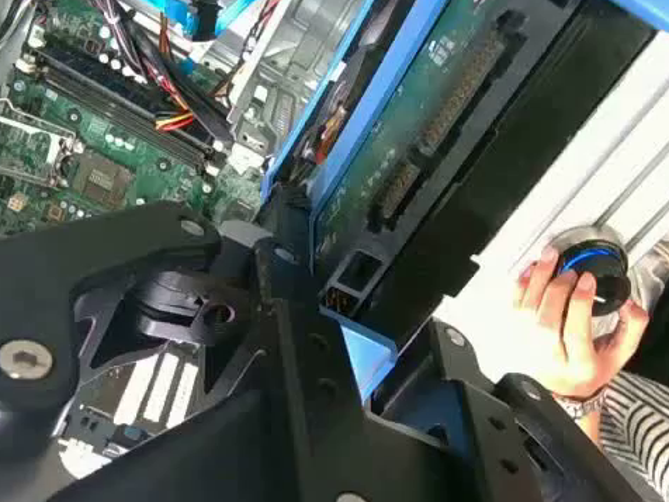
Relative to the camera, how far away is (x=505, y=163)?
0.343ft

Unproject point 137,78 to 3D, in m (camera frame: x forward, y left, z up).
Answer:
(0.402, 0.143, 0.126)

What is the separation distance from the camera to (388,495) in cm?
6.7

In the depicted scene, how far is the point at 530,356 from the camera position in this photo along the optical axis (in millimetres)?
510

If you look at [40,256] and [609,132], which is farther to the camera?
[609,132]

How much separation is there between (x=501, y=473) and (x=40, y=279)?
0.234 ft

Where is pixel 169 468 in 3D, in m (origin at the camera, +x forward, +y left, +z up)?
(0.063, 0.019, -0.025)

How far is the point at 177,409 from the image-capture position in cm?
48.3

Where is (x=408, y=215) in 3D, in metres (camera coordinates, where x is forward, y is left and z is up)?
(0.112, -0.014, 0.007)

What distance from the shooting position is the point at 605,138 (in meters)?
0.461

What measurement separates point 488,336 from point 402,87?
46.7 cm

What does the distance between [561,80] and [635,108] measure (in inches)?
16.22

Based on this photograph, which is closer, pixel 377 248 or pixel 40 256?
pixel 40 256

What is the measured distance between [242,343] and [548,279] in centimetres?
42.4

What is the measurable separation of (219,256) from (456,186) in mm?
49

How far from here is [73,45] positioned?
0.395m

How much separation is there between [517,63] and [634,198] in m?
0.449

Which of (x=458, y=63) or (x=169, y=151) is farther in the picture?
(x=169, y=151)

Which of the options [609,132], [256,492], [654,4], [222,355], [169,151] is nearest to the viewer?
[256,492]

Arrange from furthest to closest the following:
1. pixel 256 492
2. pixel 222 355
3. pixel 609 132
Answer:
pixel 609 132 → pixel 222 355 → pixel 256 492

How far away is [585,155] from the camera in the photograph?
1.533 feet

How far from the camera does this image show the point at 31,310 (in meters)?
0.070

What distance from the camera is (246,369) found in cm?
9.9
